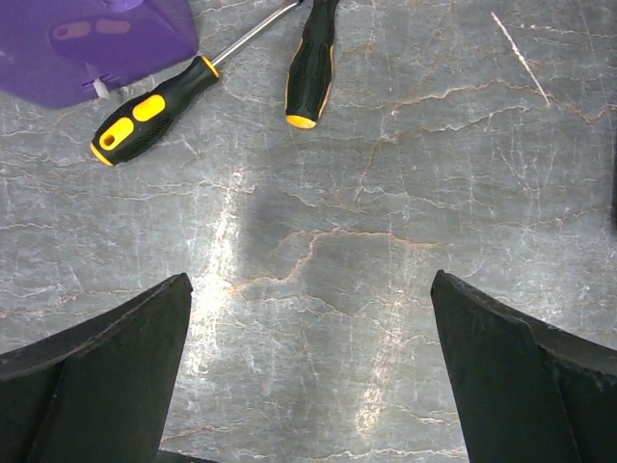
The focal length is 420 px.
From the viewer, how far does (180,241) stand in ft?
0.878

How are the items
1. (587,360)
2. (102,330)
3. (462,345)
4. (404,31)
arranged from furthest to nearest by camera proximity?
(404,31) > (462,345) > (102,330) > (587,360)

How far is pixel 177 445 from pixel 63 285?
13.1 cm

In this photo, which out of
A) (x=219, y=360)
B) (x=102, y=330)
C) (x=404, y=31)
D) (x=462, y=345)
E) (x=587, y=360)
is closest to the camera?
(x=587, y=360)

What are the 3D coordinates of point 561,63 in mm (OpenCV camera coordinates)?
(162, -108, 262)

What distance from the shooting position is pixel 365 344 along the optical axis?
0.279 metres

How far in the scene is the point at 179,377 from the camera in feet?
0.911

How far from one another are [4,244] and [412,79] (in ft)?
0.906

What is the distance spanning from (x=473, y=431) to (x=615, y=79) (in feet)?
0.870

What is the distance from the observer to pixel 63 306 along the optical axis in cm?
27.0

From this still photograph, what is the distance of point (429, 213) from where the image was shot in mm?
270

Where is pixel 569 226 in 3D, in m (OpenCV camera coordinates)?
(0.175, -0.004, 0.274)

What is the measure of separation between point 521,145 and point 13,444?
287 millimetres

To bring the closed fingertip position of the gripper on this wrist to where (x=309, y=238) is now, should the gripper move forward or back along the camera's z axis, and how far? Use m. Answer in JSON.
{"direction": "forward", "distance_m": 0.121}

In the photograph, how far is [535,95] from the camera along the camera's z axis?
0.263 meters

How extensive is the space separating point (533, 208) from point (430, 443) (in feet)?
0.579

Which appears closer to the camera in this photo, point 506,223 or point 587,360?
point 587,360

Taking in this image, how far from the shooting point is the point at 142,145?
0.242 m

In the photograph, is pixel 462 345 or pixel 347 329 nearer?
pixel 462 345

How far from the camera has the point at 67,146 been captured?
0.259 metres

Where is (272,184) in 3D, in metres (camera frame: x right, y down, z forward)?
(-0.023, -0.029, 0.265)

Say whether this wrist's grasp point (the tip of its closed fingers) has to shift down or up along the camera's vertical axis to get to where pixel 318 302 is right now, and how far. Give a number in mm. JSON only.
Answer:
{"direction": "down", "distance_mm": 28}

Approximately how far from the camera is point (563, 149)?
26.8cm

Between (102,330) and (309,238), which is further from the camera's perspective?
(309,238)

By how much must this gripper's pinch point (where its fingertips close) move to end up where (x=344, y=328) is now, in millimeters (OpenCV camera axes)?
(23, 46, 128)

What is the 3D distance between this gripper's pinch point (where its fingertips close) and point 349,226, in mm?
125
